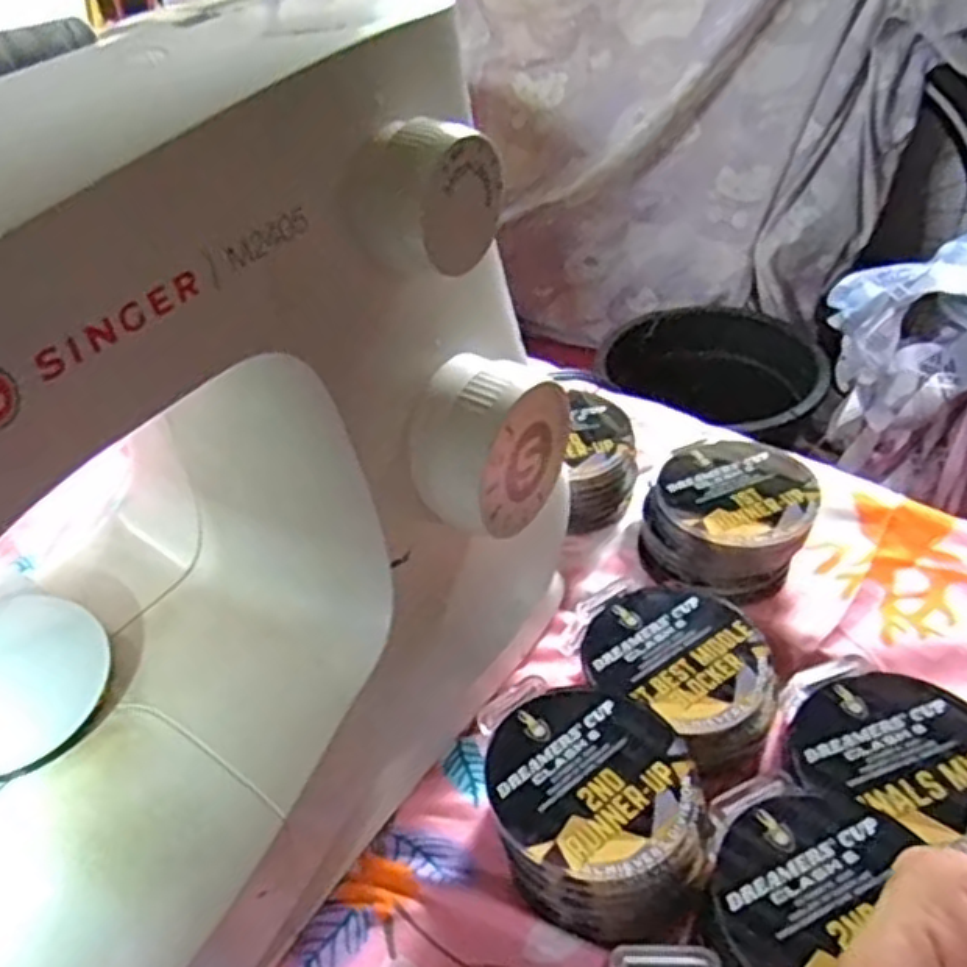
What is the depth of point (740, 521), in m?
0.42
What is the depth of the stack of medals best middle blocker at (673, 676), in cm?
38.2
